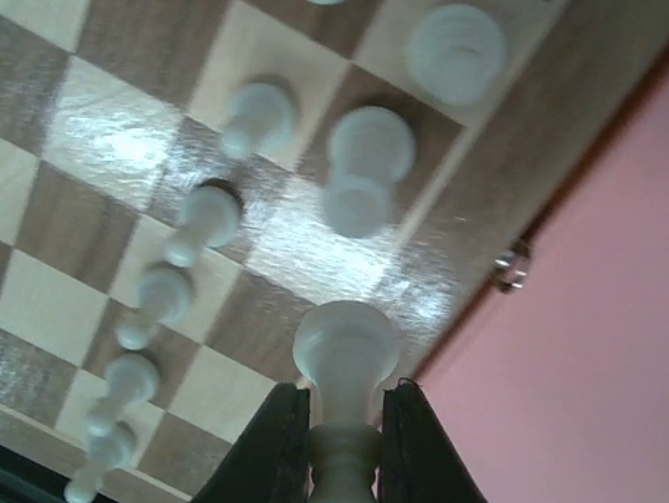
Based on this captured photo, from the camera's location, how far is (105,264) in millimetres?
162

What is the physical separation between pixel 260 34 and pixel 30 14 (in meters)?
0.06

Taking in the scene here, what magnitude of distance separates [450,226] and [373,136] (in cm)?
3.0

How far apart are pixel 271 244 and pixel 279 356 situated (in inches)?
1.41

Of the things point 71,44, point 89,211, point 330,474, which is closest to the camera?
point 330,474

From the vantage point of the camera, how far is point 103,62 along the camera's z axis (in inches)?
5.30

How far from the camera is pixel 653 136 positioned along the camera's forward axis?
143 mm

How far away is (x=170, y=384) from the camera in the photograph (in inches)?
7.06

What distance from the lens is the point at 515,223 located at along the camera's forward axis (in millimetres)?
138

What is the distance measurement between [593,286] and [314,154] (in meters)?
0.09

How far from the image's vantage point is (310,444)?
0.295ft

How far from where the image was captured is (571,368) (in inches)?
7.07

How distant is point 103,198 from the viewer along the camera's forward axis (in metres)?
0.15

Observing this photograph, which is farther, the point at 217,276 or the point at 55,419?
the point at 55,419

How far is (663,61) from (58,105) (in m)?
0.14

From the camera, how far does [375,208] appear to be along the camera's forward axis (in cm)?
10.3

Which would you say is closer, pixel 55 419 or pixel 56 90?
pixel 56 90

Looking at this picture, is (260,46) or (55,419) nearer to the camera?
(260,46)

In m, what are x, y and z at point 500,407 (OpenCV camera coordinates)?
(0.054, 0.051, 0.191)

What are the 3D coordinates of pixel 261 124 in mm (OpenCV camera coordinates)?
(-15, -27, 120)

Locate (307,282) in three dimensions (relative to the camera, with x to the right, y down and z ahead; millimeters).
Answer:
(-7, 8, 155)

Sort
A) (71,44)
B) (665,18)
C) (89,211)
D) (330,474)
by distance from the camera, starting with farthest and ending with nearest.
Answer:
(89,211) > (71,44) > (665,18) > (330,474)

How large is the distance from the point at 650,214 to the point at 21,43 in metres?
0.17
